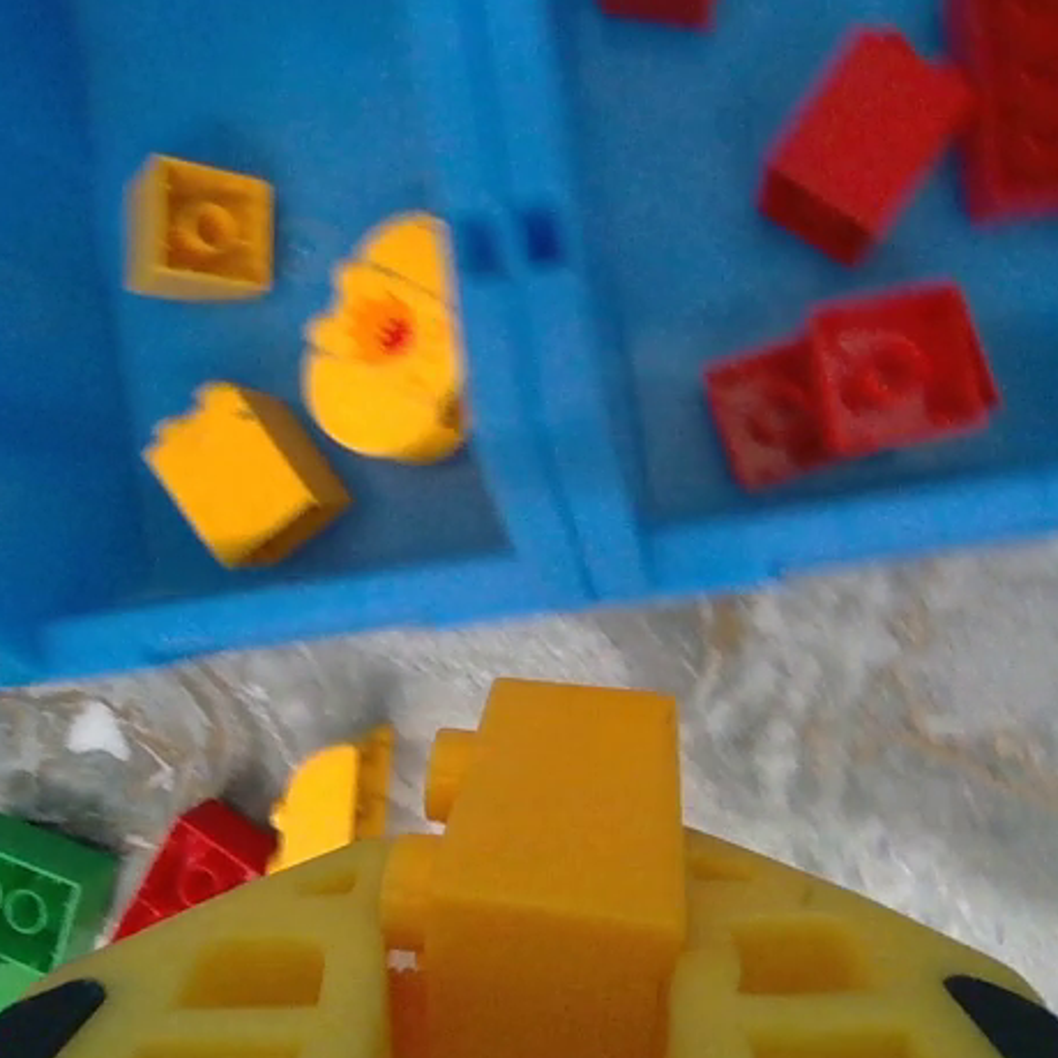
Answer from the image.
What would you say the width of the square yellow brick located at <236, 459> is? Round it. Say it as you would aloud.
Four centimetres.

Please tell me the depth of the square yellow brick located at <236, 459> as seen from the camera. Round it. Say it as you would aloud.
Twenty-four centimetres.

